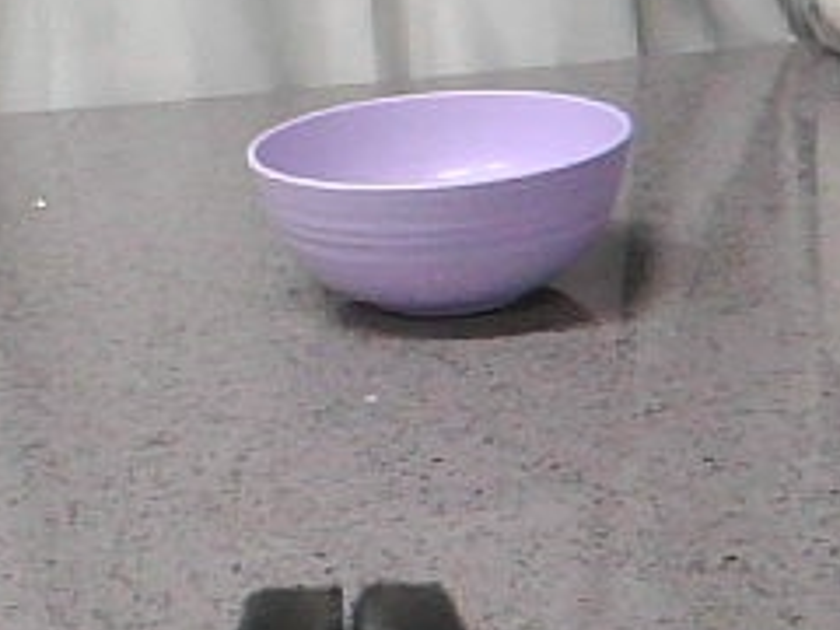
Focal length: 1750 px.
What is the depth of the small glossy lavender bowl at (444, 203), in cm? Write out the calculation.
Actual size ≈ 11.7 cm
Opposite edges: (264, 203), (614, 203)
Size in pixels = 614 - 264 = 350 px
Distance = focal length · actual size / size in pixels = 1750 · 11.7 / 350 = 58.5 cm
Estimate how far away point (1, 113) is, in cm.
100.8
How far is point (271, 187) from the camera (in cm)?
58.8
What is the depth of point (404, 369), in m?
0.566
